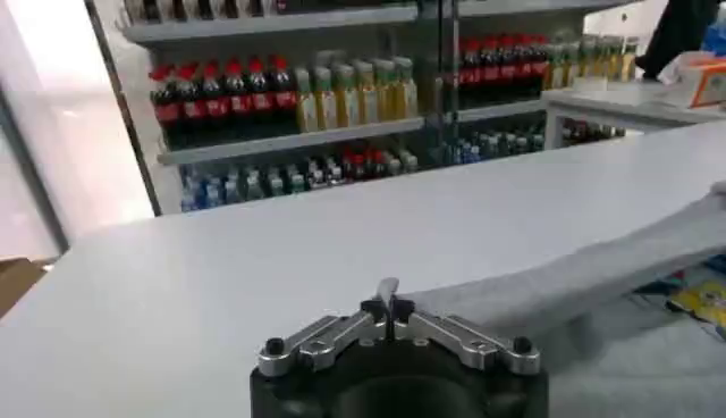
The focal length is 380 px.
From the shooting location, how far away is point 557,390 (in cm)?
22.1

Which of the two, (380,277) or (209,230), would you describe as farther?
(209,230)

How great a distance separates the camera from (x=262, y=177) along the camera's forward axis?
55.09 inches

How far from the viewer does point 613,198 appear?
0.458 m

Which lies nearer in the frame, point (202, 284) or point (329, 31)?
point (202, 284)

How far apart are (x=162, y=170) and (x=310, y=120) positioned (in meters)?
0.506

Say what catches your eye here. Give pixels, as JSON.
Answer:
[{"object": "grey band", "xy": [590, 274]}]

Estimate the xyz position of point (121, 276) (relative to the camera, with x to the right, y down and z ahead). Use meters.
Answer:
(-0.247, 0.064, 0.379)

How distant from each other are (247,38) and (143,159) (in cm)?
62.1

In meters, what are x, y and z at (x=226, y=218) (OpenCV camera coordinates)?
(-0.182, 0.006, 0.493)

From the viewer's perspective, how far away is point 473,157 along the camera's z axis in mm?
1460

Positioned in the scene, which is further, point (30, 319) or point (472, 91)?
point (472, 91)

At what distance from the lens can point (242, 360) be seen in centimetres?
26.2

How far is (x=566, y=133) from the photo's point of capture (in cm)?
155.9

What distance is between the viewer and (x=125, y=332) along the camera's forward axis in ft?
0.982

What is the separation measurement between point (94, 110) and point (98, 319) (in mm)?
1688

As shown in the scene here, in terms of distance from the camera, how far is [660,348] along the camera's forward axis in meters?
0.243

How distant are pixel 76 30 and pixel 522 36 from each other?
5.843ft
